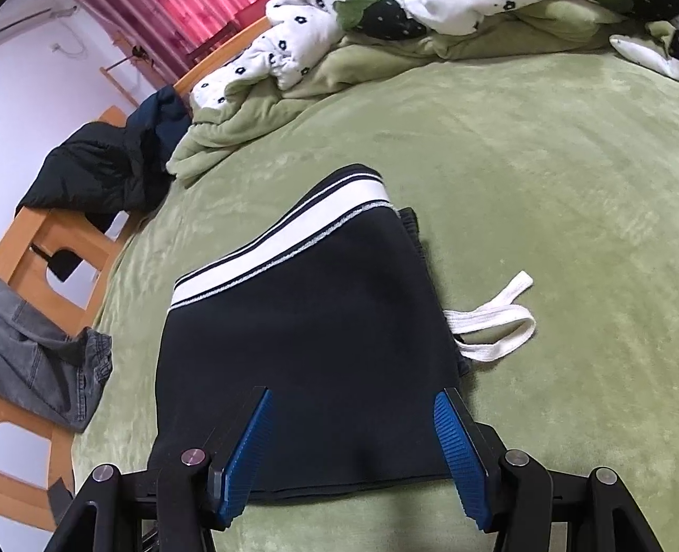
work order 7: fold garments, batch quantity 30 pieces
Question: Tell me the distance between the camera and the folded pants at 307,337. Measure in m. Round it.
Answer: 0.24m.

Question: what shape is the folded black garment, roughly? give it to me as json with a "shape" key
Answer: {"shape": "four-sided, with a slanted top edge"}

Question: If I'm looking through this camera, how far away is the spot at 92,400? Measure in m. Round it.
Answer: 0.48m.

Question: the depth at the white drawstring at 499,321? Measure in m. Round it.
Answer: 0.21m.

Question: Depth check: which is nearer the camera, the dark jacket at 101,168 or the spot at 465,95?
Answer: The spot at 465,95.

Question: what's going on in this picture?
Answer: a gripper with two blue-padded fingers is held over a folded black garment on a bed, with bunched-up bedding and some clothes hung on the wooden bed frame behind it.

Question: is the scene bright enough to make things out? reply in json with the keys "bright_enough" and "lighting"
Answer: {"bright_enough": true, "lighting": "indoor, fairly even"}

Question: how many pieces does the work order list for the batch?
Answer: 30 pieces

